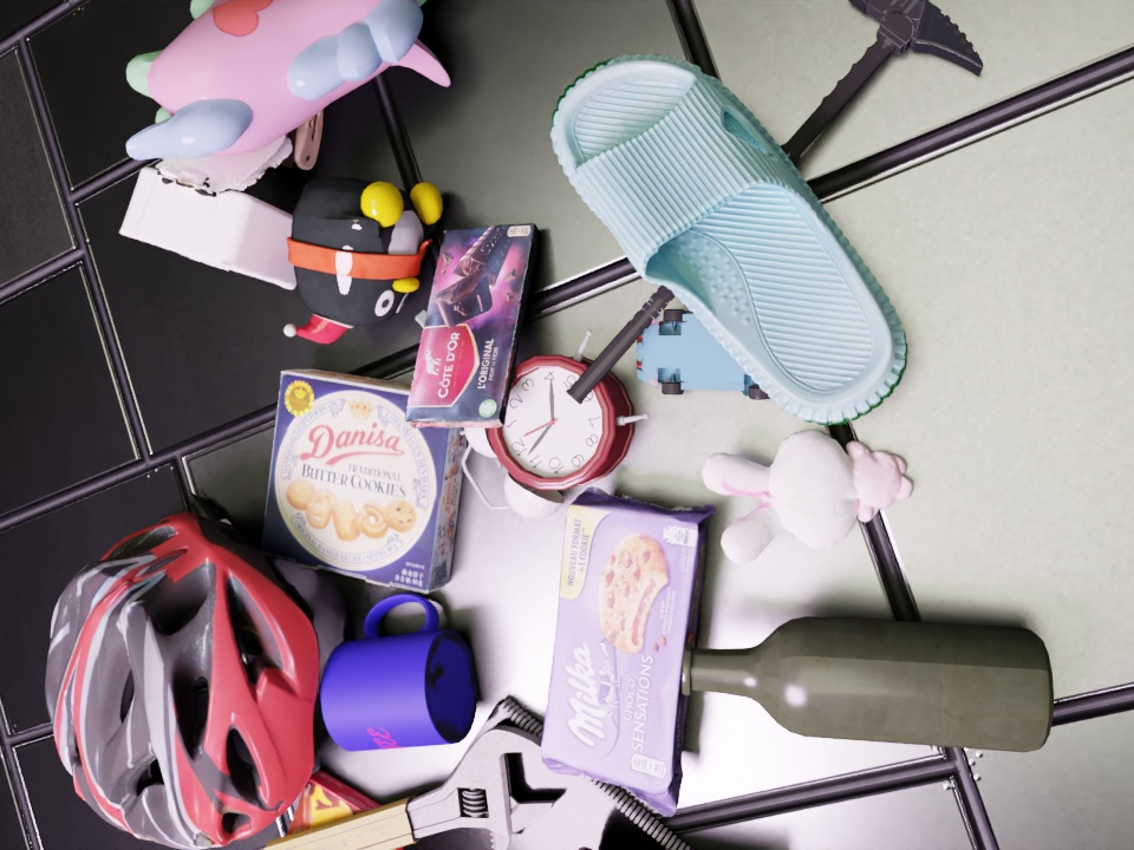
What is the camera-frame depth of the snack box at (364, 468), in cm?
80.2
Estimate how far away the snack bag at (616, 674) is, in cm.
72.4
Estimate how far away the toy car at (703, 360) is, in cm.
71.0
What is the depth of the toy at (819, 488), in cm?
68.6
